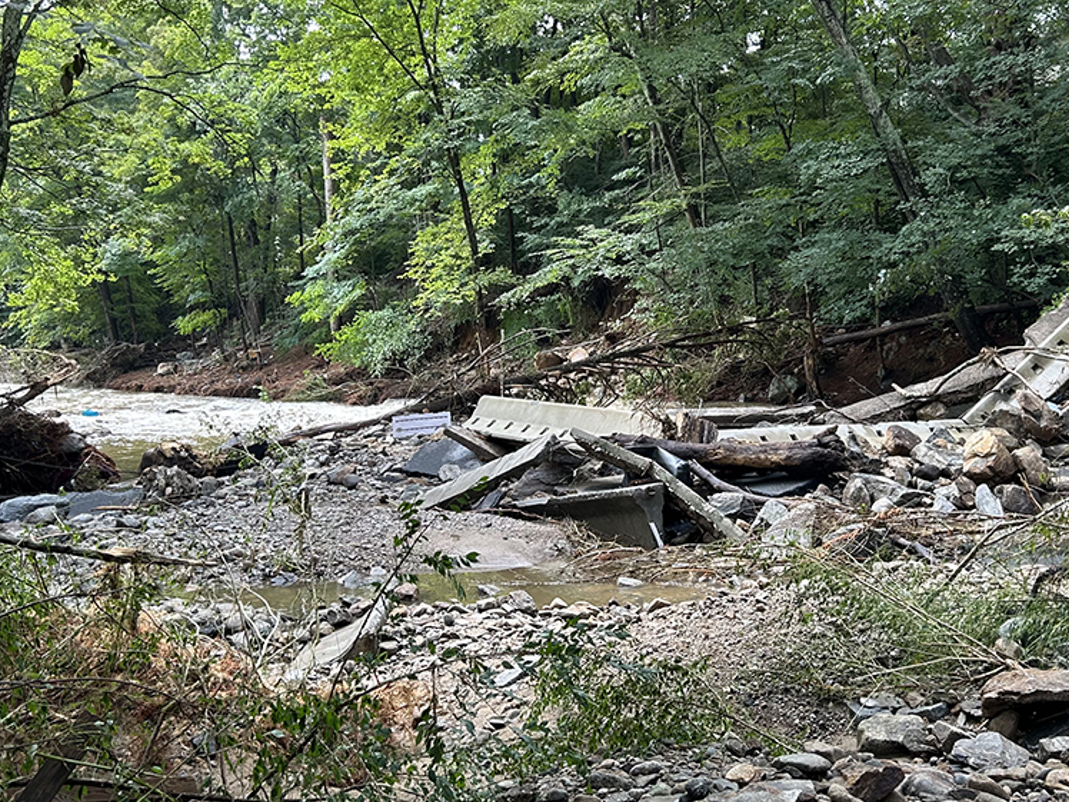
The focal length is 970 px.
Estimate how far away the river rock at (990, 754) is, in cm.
287.5
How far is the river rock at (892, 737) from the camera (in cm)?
305.7
